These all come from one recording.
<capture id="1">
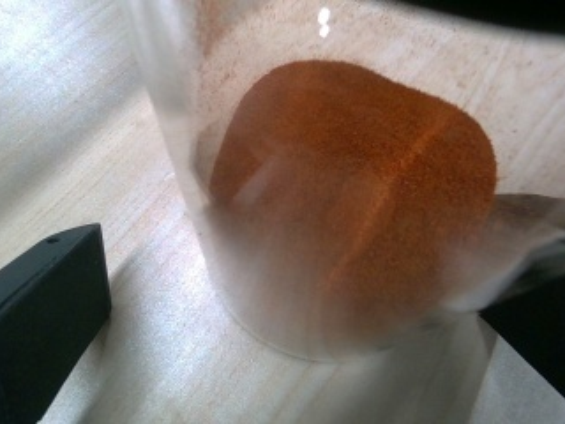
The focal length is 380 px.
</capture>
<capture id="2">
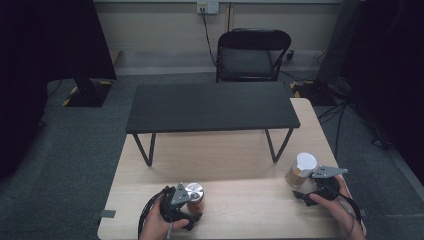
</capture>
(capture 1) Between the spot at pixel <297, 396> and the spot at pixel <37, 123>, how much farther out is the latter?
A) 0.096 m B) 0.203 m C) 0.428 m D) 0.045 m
D
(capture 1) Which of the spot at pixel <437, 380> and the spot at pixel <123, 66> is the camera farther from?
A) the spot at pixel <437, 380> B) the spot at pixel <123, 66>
B
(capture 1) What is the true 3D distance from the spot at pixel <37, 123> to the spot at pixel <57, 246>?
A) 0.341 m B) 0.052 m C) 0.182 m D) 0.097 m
D
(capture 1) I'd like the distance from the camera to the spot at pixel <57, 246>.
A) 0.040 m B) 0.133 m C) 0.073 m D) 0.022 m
C
